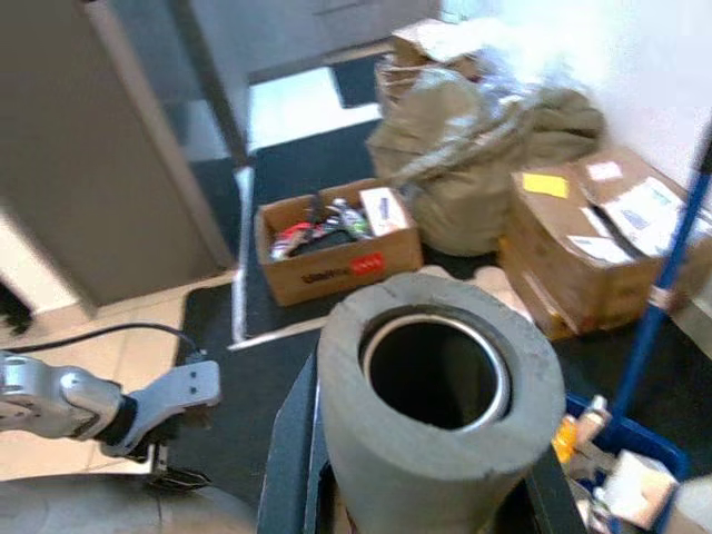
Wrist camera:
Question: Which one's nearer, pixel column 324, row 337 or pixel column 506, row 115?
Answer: Looks like pixel column 324, row 337.

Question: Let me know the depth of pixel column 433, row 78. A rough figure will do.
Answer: 1265mm or so.

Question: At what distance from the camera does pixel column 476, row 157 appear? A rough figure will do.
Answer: About 1159mm from the camera.

